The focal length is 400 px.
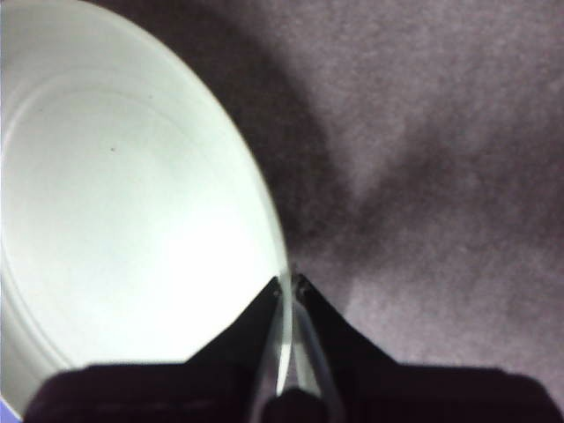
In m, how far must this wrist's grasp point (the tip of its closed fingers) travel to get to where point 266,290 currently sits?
0.02

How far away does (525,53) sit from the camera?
0.347 ft

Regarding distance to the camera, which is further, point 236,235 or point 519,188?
point 236,235

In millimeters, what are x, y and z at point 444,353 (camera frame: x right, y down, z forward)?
(51, 48, 132)

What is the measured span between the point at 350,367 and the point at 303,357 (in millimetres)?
44

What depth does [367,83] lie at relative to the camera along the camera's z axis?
123mm

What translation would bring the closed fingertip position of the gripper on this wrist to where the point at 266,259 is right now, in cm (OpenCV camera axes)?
(-0.8, -0.8, 0.9)

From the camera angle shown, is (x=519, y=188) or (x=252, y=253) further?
(x=252, y=253)

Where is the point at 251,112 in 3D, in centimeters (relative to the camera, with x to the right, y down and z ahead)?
(-1.3, -3.4, 13.9)

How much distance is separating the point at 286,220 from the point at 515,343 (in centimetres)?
8.2

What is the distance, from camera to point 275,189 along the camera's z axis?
0.14m

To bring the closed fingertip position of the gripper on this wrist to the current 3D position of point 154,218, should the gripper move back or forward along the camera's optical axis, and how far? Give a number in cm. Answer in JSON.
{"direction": "forward", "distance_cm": 2.7}

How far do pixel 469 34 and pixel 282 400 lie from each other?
10.4 cm

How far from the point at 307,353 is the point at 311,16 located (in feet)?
0.33

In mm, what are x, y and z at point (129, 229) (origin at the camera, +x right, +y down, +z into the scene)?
(-67, 8, 167)

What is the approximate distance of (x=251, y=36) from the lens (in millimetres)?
132

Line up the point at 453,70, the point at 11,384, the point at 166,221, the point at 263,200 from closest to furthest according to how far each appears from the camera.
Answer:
the point at 453,70
the point at 263,200
the point at 166,221
the point at 11,384

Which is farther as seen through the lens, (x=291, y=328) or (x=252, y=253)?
(x=252, y=253)

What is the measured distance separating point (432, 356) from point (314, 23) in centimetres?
11.5

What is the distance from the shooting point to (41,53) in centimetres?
15.4

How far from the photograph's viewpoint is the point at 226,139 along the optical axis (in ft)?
0.45

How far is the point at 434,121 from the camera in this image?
0.12 meters

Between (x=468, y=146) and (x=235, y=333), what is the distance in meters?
0.08

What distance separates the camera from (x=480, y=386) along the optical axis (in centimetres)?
5.6

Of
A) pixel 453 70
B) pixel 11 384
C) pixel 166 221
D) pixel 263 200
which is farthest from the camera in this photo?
pixel 11 384

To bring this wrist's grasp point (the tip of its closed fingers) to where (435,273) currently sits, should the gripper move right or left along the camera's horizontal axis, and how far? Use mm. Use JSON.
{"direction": "right", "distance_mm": 47}

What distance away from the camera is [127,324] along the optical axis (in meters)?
0.18
